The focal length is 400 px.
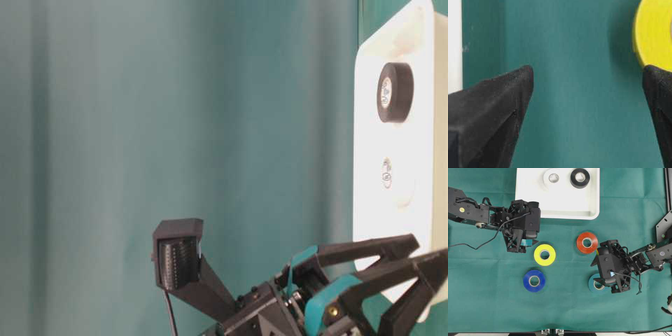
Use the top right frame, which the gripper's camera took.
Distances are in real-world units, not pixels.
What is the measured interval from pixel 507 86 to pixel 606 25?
10.2 centimetres

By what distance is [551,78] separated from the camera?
23.0 centimetres

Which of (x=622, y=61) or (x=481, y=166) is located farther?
(x=622, y=61)

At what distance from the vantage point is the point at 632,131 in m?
0.23

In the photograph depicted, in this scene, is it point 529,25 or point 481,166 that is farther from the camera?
point 529,25

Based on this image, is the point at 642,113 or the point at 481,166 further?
the point at 642,113

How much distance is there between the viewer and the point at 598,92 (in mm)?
228

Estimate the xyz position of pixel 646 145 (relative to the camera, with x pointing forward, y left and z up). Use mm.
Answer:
(226, -49, -35)

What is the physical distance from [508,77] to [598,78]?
8.5cm

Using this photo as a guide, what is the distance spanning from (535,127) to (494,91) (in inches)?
3.88

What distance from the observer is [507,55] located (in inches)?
9.10

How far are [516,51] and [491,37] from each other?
0.055 feet

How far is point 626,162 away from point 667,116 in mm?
103

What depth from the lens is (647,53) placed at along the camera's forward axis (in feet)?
0.68

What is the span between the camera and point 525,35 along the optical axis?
0.23 metres

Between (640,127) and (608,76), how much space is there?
3.4cm

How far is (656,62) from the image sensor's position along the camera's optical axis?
0.21 m

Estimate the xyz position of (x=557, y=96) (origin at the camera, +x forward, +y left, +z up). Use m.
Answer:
(0.229, 0.001, -0.007)

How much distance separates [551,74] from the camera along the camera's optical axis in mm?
230

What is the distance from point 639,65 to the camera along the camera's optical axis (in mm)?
226

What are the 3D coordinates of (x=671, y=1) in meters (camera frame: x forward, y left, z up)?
(0.207, -0.059, 0.044)
